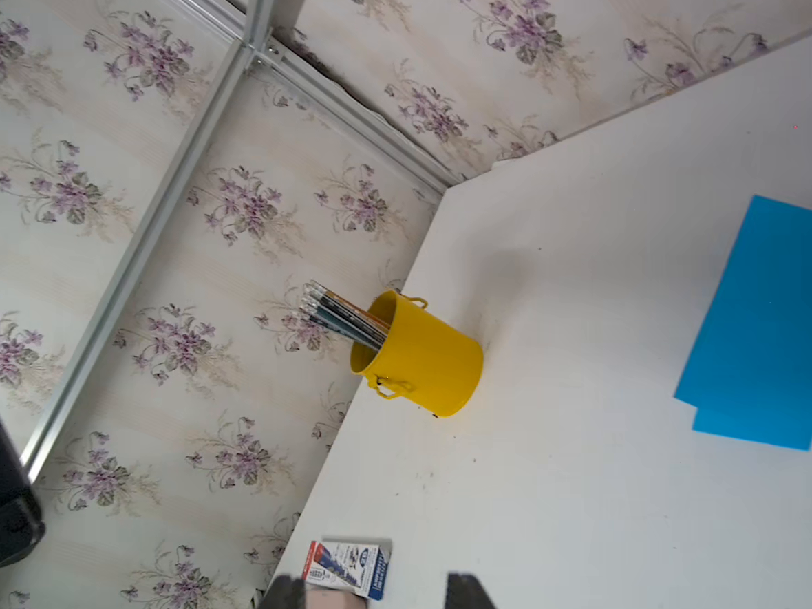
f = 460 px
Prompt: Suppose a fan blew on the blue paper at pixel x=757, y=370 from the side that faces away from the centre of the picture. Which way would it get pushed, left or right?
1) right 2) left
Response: 2

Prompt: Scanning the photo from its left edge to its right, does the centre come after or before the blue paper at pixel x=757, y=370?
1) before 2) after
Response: 1

